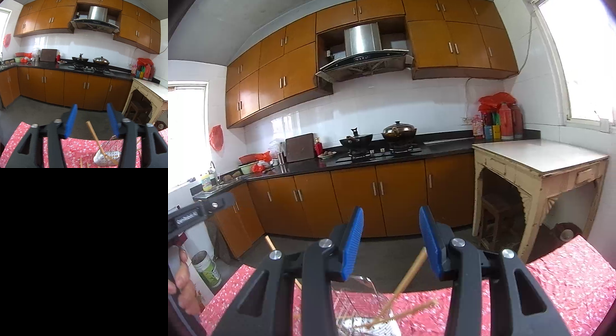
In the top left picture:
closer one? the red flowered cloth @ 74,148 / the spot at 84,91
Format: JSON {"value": "red flowered cloth @ 74,148"}
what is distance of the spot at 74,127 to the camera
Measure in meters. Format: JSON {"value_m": 1.102}
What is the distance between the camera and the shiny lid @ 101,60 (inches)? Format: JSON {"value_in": 53.9}
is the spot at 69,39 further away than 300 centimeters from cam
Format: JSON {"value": false}
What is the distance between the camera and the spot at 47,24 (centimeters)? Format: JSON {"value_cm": 116.5}
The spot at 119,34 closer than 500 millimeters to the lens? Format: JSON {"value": false}
